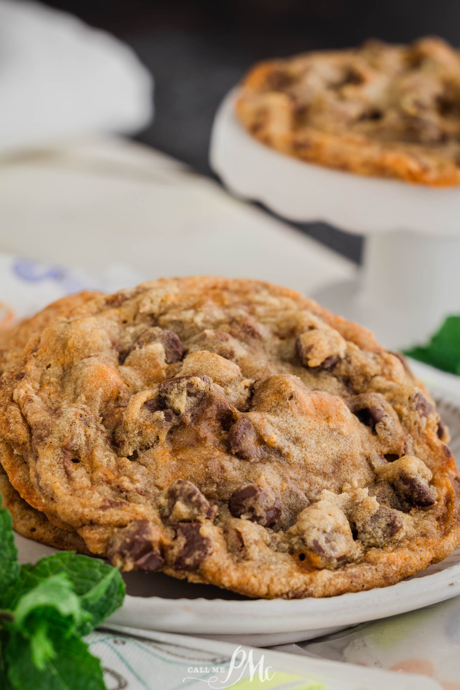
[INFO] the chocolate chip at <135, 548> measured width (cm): 1.0
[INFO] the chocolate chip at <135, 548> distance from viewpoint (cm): 21.3
